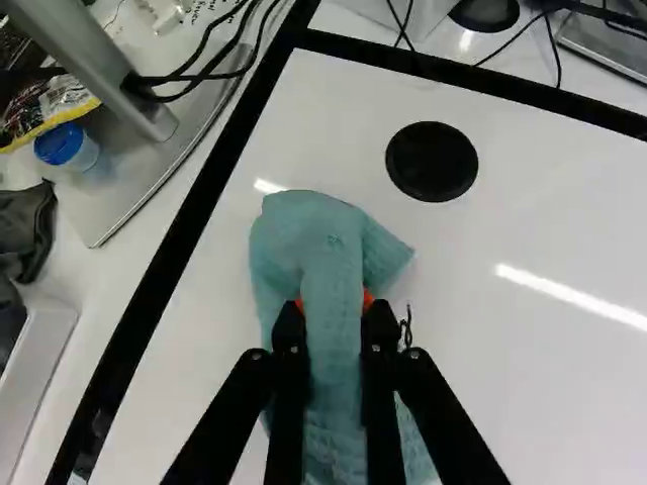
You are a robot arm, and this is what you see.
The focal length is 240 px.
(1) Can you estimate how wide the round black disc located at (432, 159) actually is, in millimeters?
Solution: ~89 millimeters
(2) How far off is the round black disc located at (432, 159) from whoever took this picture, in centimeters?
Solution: ~23.8 centimeters
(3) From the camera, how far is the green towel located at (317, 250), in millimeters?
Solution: ~144 millimeters
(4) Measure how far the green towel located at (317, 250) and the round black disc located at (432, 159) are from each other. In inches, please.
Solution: ~6.7 inches
